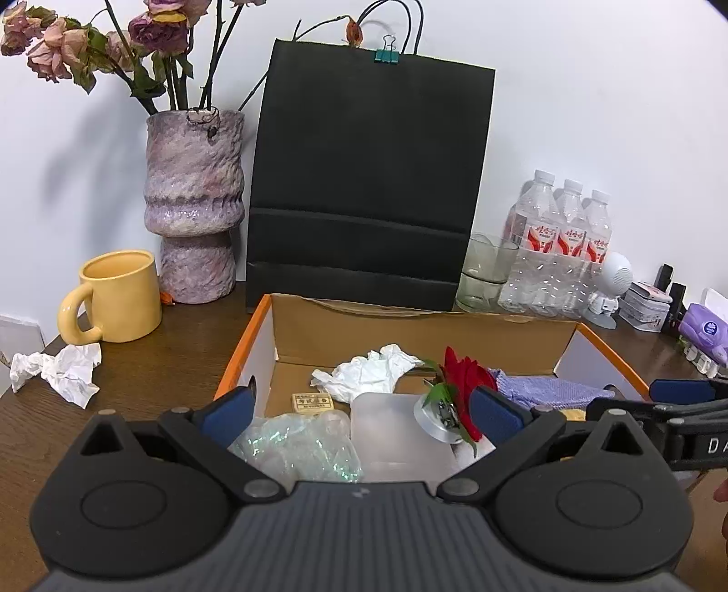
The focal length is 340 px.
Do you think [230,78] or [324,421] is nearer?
[324,421]

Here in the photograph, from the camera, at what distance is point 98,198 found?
0.42 metres

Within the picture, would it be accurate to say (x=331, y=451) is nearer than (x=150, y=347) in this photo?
Yes

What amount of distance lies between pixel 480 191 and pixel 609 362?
1.014 feet

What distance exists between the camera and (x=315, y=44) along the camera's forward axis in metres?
0.28

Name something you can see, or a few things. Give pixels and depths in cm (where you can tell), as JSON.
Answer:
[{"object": "crinkled clear wrapper", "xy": [300, 449]}, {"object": "yellow mug", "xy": [118, 298], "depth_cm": 27.9}, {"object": "black paper bag", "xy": [369, 182], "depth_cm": 34.7}, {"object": "clear plastic lid", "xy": [396, 437]}, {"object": "purple knit pouch", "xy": [546, 392], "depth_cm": 24.5}, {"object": "white crumpled tissue", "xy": [373, 371], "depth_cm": 26.8}]

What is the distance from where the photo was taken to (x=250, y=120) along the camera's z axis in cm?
38.9

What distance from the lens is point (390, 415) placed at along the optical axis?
21.1cm

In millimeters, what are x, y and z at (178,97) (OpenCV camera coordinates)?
(-195, -221, 274)

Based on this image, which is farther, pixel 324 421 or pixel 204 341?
pixel 204 341

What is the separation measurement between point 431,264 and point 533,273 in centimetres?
20.2

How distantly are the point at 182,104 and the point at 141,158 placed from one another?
0.618 ft

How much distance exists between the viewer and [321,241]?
14.56 inches

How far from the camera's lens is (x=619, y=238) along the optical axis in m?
0.50

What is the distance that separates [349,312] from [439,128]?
0.713 feet

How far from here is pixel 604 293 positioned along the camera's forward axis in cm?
49.6

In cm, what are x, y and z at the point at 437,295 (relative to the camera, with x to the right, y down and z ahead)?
(9.1, -1.2, 40.0)

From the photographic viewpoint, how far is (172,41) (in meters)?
0.20
